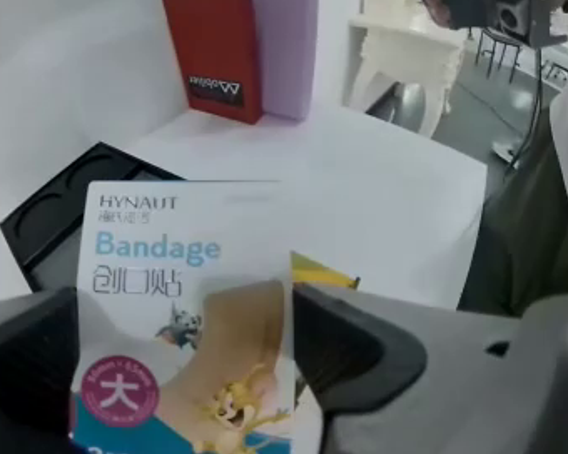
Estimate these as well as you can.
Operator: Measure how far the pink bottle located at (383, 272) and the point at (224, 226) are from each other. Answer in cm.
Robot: Not in the image.
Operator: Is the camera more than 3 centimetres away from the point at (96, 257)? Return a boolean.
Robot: True
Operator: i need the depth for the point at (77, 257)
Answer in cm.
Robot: 21.7
